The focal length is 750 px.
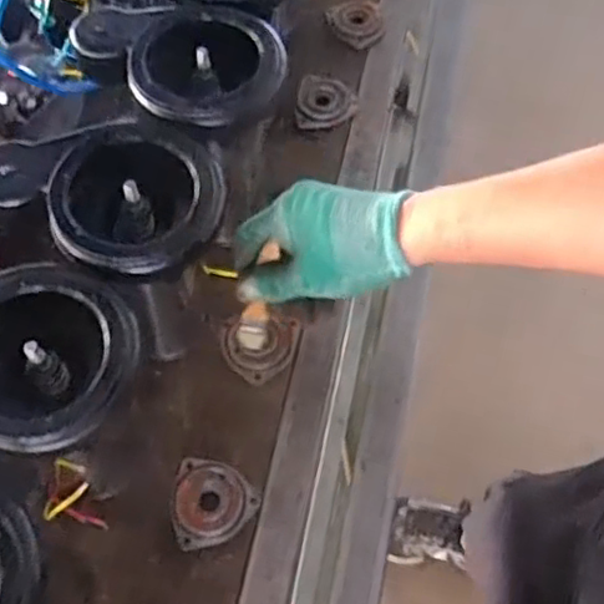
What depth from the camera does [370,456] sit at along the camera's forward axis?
61.4 cm

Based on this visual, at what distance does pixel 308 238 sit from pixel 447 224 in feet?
0.31

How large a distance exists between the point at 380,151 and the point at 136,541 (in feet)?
1.41

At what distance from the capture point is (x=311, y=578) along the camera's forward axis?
1.19m

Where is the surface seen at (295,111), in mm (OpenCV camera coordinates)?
(-7, -191, 754)

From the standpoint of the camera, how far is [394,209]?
1.604 ft

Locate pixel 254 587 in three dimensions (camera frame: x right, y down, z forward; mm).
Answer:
(-37, 216, 566)

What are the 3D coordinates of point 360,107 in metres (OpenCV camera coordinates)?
(0.058, -0.195, 0.756)

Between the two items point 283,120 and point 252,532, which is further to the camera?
point 283,120

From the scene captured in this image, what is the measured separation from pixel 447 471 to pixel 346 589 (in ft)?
2.27

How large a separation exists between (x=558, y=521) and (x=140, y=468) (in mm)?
339

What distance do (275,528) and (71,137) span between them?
13.04 inches

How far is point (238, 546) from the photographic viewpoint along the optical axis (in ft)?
1.88

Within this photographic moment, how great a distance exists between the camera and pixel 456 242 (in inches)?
18.36

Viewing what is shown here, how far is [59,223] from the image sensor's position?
18.97 inches

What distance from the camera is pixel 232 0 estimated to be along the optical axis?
23.42 inches

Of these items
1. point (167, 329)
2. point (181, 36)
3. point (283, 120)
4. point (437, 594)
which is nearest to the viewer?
point (181, 36)

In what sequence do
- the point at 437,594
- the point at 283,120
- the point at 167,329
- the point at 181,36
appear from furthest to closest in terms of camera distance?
the point at 437,594, the point at 283,120, the point at 167,329, the point at 181,36

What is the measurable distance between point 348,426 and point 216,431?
2.161ft

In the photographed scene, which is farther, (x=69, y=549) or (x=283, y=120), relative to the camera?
(x=283, y=120)

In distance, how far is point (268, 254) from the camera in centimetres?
52.4

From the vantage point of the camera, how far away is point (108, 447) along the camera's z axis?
1.937 feet
